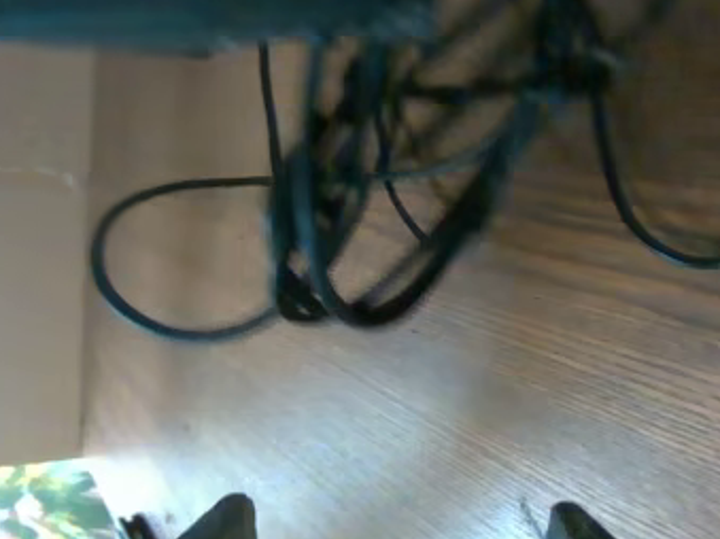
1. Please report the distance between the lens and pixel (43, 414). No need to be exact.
The depth is 39 in.
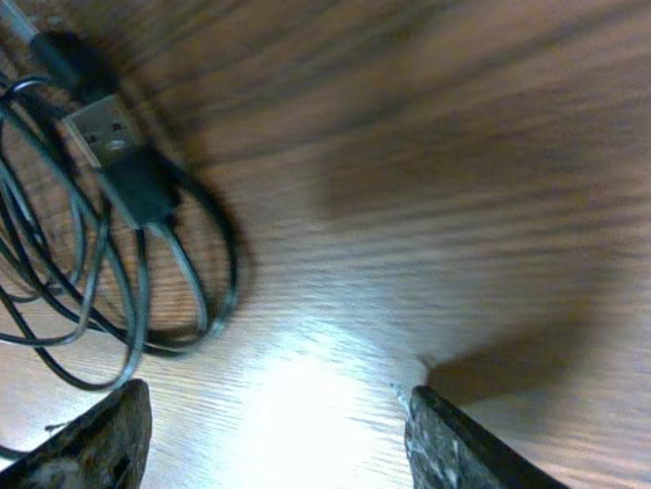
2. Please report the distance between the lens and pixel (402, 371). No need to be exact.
The depth is 4 in.
